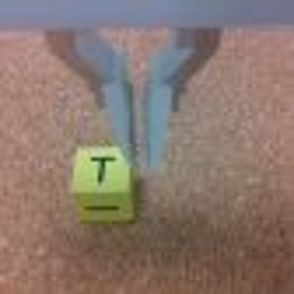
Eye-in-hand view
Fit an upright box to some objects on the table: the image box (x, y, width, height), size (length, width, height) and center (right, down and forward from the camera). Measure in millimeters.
1. yellow cube: [70, 147, 63, 73]; [36, 33, 38]; [-26, 25, 234] mm

